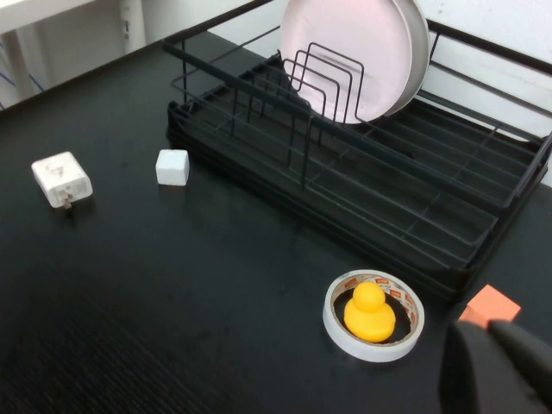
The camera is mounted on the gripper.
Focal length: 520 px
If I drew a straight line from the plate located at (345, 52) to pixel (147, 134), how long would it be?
11.3 inches.
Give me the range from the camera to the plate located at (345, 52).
27.6 inches.
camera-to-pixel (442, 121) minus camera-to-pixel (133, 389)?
12.5 inches.
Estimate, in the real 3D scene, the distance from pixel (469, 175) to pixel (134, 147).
17.3 inches.
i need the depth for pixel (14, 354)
18.4 inches.
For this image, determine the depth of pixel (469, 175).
27.3 inches.
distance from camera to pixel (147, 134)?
27.6 inches.
